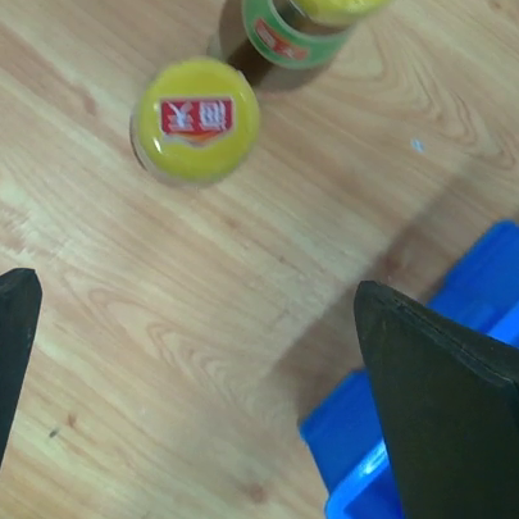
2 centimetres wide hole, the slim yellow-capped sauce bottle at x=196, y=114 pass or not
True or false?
false
